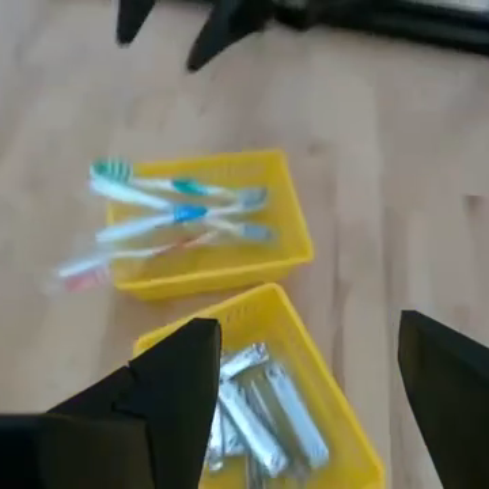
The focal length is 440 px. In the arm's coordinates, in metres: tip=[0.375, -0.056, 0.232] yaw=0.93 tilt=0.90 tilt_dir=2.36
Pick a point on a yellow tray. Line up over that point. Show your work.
Yellow tray: at (258, 318)
Spot straight below the gripper: (228, 441)
Offset right in the image ≈ 0.018 m
Offset up in the image ≈ 0.085 m
Image right, in the arm's axes = (cos(yaw), sin(yaw)) = (cos(0.93), sin(0.93)) = (0.598, 0.802)
Image up, in the arm's axes = (-sin(yaw), cos(yaw)) = (-0.802, 0.598)
Move = offset right × image right + offset up × image up = 0.018 × (0.598, 0.802) + 0.085 × (-0.802, 0.598) = (-0.057, 0.065) m
New position = tip + move = (0.375, -0.056) + (-0.057, 0.065) = (0.318, 0.009) m
Distance to move = √((-0.057)² + 0.065²) = 0.086 m
Lined up before moving (within 0.02 m)? 0.086 ≥ 0.02, so no
